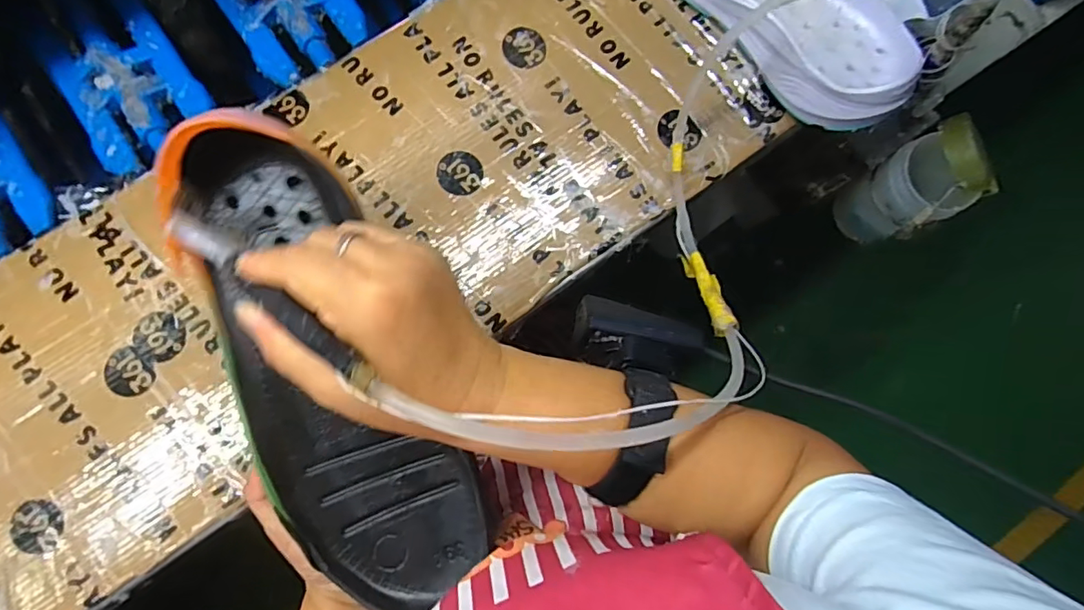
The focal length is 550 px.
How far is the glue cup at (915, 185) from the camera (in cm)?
52.2
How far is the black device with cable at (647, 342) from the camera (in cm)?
30.6
